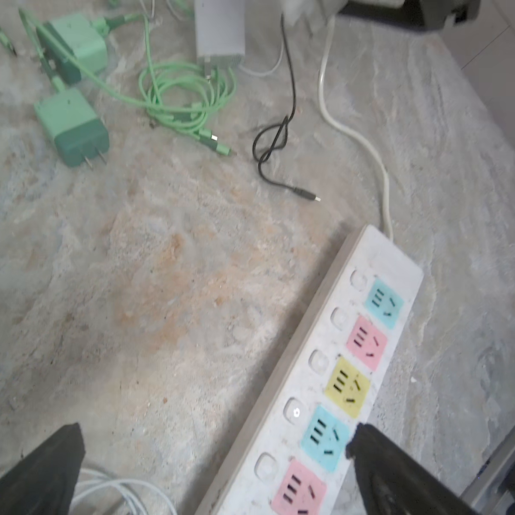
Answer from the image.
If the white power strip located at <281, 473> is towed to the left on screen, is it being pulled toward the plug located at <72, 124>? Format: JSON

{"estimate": "yes"}

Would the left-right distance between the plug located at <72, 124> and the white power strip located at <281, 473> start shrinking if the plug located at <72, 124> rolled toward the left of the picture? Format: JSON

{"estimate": "no"}

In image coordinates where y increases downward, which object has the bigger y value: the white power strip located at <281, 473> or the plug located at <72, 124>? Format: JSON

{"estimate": "the white power strip"}

